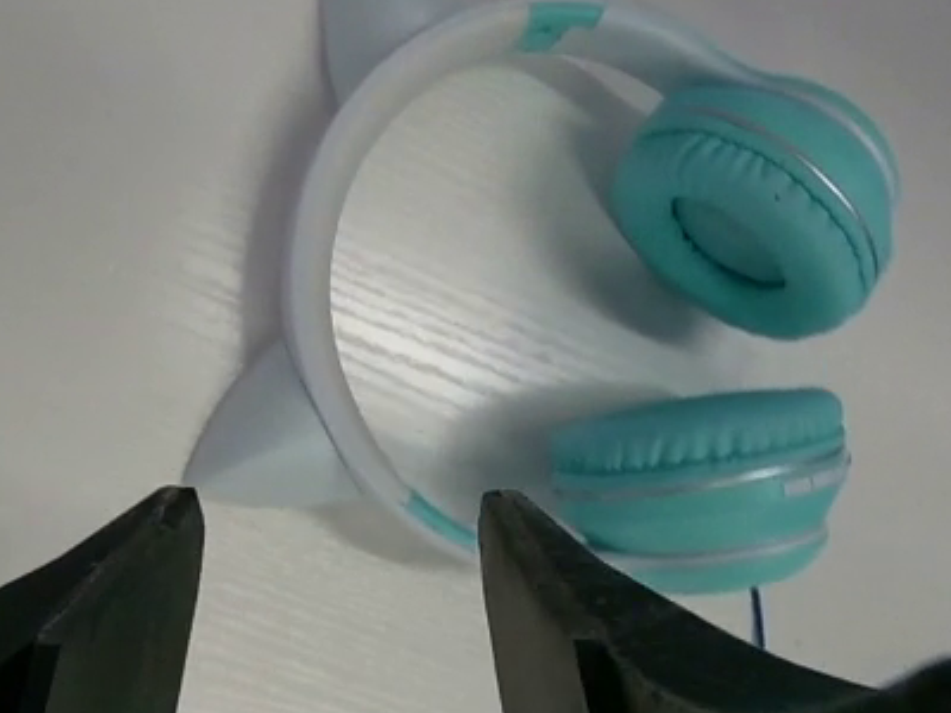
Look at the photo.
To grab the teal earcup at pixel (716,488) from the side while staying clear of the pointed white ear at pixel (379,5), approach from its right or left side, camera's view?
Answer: Right
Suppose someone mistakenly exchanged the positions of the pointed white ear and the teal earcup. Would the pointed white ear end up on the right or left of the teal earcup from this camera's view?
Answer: Right
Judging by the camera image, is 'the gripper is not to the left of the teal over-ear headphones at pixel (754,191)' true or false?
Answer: False
